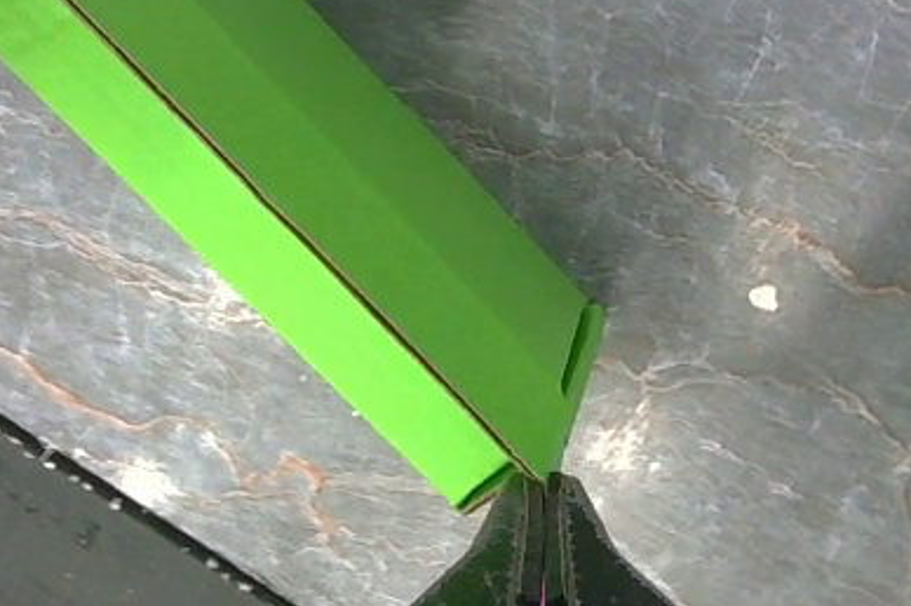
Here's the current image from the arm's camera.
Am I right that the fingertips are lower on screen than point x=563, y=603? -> no
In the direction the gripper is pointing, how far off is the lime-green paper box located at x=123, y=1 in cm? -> ~4.6cm
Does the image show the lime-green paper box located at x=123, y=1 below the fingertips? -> no
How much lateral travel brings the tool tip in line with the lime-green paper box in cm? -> left 6.0cm
